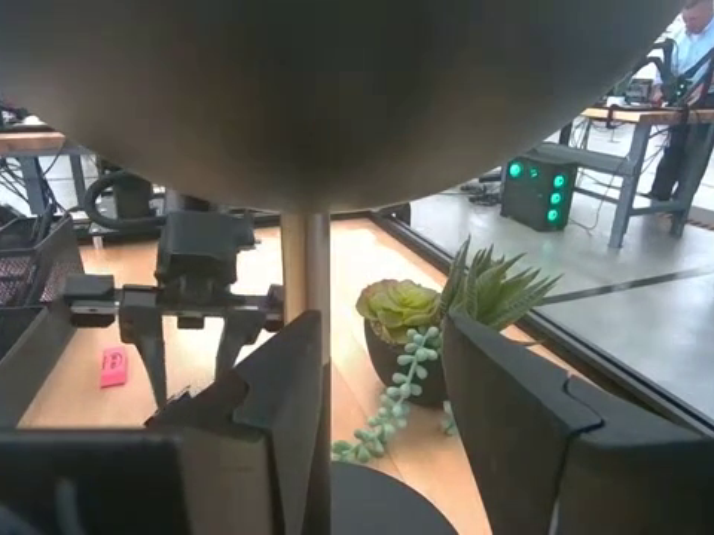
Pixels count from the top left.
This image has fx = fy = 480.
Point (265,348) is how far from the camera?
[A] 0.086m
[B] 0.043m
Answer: [A]
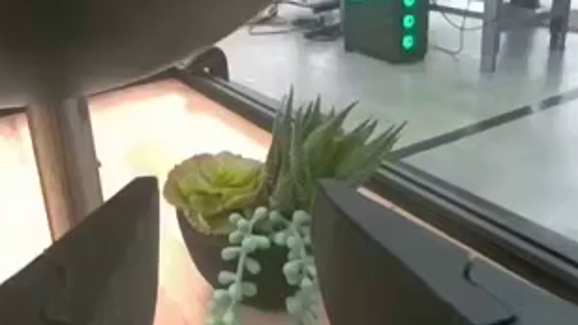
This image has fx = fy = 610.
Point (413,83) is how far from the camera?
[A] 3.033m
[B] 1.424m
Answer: [A]
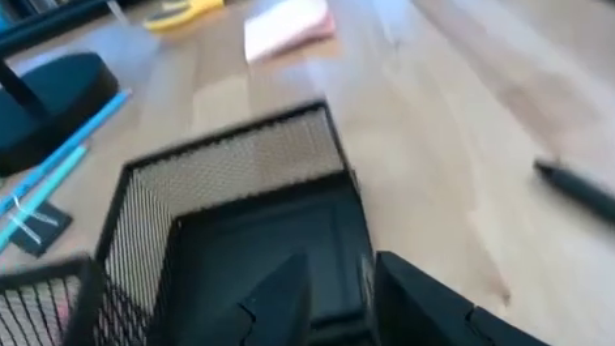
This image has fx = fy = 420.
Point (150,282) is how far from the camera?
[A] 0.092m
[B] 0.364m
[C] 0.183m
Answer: [C]
